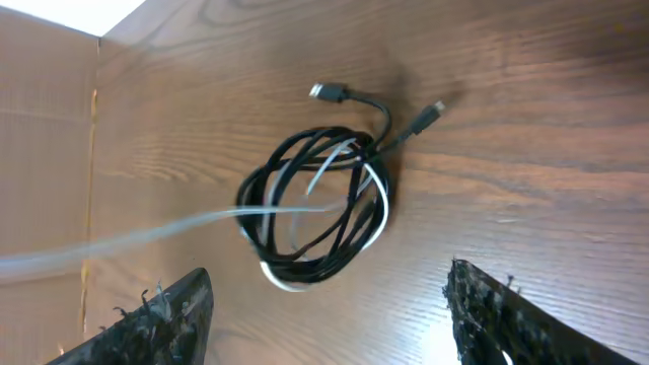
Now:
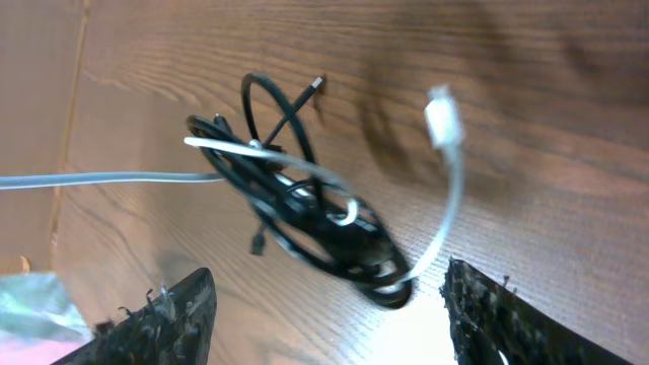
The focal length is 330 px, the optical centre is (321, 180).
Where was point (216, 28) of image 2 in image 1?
[192, 118]
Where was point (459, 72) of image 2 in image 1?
[355, 124]
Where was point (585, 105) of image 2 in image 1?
[432, 134]
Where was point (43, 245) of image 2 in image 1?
[75, 330]
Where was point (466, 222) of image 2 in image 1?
[381, 233]
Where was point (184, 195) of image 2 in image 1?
[186, 257]
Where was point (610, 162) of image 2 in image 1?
[454, 170]
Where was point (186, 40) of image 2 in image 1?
[171, 130]
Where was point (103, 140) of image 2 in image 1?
[117, 224]
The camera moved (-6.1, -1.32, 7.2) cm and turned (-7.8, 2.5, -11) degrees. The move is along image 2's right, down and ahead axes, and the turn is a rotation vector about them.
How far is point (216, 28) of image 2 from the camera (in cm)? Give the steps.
Match in image 1: (192, 118)
Lens distortion: small
Without the rotation = (192, 118) rotated by (7.8, -2.5, 11) degrees = (189, 42)
Shift in x = 189 - 216 = -27 px
Pixels from centre = 189 - 321 = -132 px
Depth = (focal length × move right - pixels from centre × move ahead) / shift = (330 × (-6.1) - (-132) × 7.2) / (-27) = (-2013 - (-950.4)) / (-27) = -1062.6 / (-27) = 39.4 cm
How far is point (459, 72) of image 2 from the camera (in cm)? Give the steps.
Match in image 1: (355, 124)
Lens distortion: small
Without the rotation = (355, 124) rotated by (7.8, -2.5, 11) degrees = (356, 83)
Shift in x = 356 - 459 = -103 px
Pixels from centre = 356 - 321 = 35 px
Depth = (focal length × move right - pixels from centre × move ahead) / shift = (330 × (-6.1) - 35 × 7.2) / (-103) = (-2013 - 252) / (-103) = -2265 / (-103) = 22.0 cm
